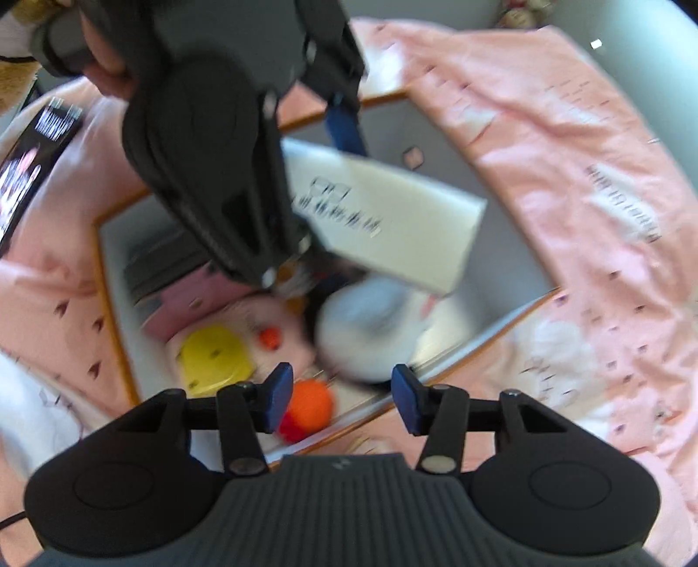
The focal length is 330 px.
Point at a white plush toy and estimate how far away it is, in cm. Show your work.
Pixel: (367, 332)
Endpoints: (321, 304), (415, 351)
Size in the image = √((415 − 321)² + (351 − 304)²) = 105 px
True size ≈ 8.2 cm
Distance = focal length × true size ÷ size in the image = 330 × 8.2 ÷ 105 = 25.8 cm
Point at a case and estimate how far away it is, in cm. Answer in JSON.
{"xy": [393, 218], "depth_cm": 15.7}
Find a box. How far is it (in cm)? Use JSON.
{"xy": [109, 305], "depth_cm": 18.7}
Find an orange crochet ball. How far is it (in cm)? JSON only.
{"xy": [310, 406], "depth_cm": 23.7}
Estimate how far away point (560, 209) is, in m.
0.367
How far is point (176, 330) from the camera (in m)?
0.239
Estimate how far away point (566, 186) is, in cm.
38.6
